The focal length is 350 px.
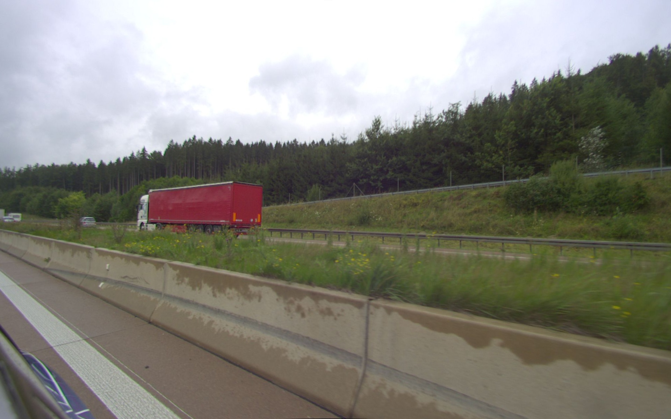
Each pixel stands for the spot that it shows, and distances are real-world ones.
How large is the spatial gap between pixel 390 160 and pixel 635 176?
24.4 metres

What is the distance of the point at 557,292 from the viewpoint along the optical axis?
2.01 metres

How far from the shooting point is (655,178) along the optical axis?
23378 millimetres

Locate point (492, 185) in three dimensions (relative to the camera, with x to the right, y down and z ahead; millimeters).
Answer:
(14128, -1905, 30341)

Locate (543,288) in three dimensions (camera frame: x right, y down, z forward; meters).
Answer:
(1.27, 0.47, 2.08)

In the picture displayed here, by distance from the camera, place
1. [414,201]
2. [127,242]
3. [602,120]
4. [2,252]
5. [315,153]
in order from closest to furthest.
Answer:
[127,242]
[2,252]
[414,201]
[602,120]
[315,153]

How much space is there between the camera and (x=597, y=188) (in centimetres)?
2233

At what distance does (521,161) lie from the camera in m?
35.0

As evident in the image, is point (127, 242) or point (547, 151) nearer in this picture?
point (127, 242)

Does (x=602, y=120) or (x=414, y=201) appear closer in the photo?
(x=414, y=201)

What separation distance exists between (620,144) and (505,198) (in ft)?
66.2

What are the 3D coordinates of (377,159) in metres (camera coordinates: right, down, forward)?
(6.00, -6.07, 44.43)

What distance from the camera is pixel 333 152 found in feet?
161

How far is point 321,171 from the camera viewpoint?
164ft

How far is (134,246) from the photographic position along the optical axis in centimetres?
759

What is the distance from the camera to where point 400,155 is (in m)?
42.4

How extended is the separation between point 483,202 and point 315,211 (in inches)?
678

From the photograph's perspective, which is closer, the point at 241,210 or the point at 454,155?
the point at 241,210

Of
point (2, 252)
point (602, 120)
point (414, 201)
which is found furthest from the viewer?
point (602, 120)

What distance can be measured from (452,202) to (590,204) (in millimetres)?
9650

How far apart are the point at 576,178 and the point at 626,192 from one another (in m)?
3.10

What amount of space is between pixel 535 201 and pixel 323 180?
2940 centimetres

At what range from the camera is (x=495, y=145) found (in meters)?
37.0
